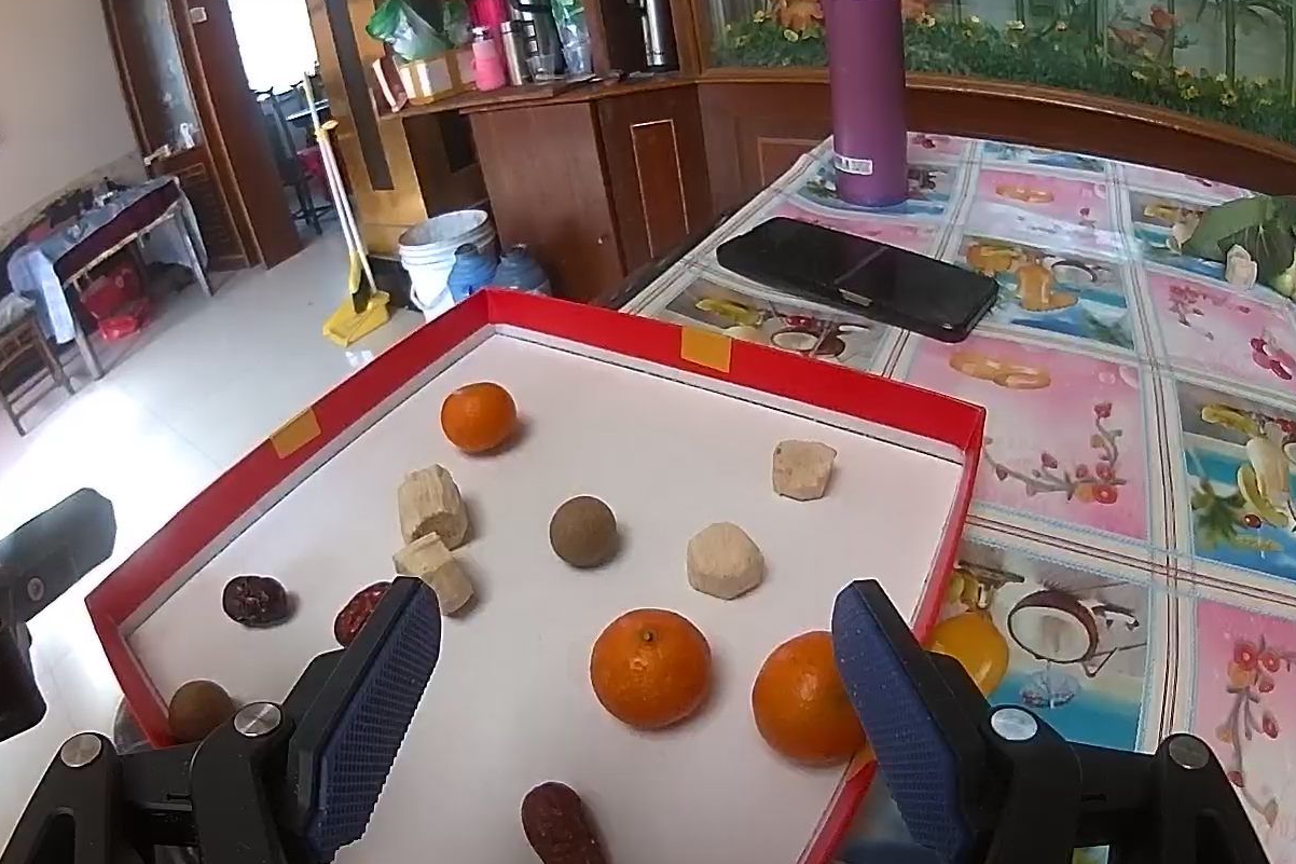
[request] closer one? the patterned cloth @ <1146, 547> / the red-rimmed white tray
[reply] patterned cloth
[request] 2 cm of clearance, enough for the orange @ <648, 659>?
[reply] no
